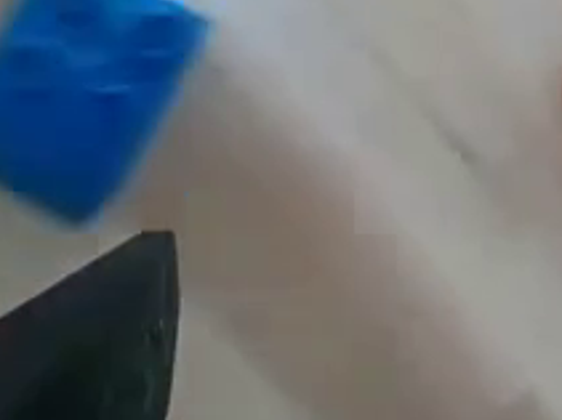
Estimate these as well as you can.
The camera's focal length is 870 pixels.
**Has the spot at [339, 269] got more than 0.1 m of space between it and the camera? Format: JSON**
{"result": true}

**Has the small blue studded brick seen at [73, 73] got more than 0.2 m of space between it and the camera? Format: JSON**
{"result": false}

**Has the spot at [288, 99] got more than 0.1 m of space between it and the camera? Format: JSON**
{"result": true}

**Has the spot at [472, 299] got more than 0.1 m of space between it and the camera? Format: JSON**
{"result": true}

**Has the spot at [507, 134] got more than 0.09 m of space between it and the camera? Format: JSON**
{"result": true}

**Has the spot at [193, 328] got more than 0.3 m of space between it and the camera? Format: JSON**
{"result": false}

**Give me the depth of the spot at [288, 83]. Answer in metres. Format: JSON**
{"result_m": 0.182}

